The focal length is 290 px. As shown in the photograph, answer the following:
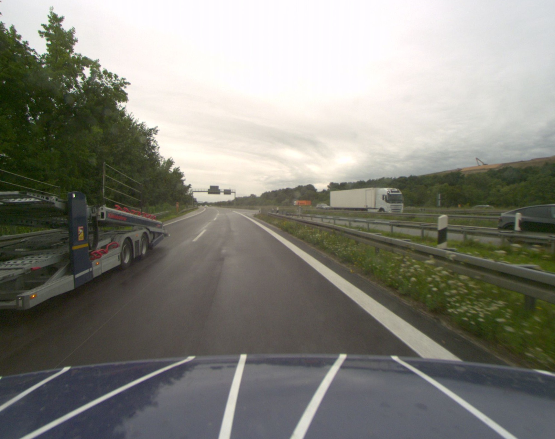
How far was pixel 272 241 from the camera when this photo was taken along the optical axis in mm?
13134

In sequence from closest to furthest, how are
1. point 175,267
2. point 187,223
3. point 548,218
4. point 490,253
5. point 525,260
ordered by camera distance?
point 175,267
point 525,260
point 490,253
point 548,218
point 187,223

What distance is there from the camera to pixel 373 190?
4489 cm

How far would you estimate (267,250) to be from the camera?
34.1ft

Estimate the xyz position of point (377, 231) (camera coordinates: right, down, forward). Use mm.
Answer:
(5465, 670, 17403)

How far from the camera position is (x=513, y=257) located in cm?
994

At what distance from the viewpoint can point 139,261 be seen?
8042mm

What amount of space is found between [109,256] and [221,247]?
5166mm

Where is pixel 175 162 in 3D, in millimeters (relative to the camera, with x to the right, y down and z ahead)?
(-20153, -11168, 54975)

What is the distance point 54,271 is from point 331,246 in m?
7.60

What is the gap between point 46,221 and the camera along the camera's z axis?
20.1 feet

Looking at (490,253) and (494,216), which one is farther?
(494,216)

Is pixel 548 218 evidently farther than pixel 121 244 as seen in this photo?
Yes

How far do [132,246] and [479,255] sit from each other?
35.5 feet

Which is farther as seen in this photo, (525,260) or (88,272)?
(525,260)

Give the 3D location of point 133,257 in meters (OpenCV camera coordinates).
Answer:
(-3.90, 1.02, 7.51)

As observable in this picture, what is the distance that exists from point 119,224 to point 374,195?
4204cm

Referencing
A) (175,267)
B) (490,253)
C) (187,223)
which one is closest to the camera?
(175,267)

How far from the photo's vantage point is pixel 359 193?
156ft

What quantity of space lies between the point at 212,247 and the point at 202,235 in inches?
179

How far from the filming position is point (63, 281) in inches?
215

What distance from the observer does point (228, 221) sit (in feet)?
90.5

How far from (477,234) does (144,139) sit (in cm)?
3016
